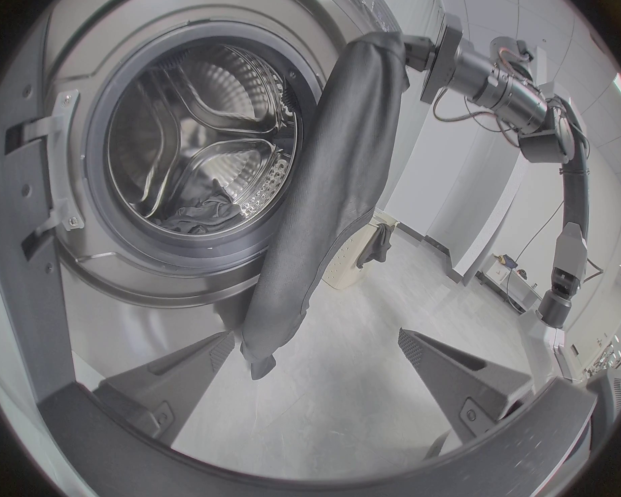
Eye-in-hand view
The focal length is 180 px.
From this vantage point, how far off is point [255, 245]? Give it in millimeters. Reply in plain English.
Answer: Measured from the camera, point [255, 245] is 296 mm away.
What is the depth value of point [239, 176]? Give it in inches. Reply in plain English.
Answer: Point [239, 176] is at a depth of 19.5 in.
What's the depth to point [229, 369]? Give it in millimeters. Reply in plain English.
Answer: Seen from the camera, point [229, 369] lies at a depth of 369 mm.
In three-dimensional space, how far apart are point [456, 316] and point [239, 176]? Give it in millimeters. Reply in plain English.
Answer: The Euclidean distance from point [456, 316] to point [239, 176] measures 1455 mm.
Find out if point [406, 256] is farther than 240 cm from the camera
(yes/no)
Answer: No
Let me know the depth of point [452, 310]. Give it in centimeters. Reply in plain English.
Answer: The camera sees point [452, 310] at a depth of 96.4 cm.
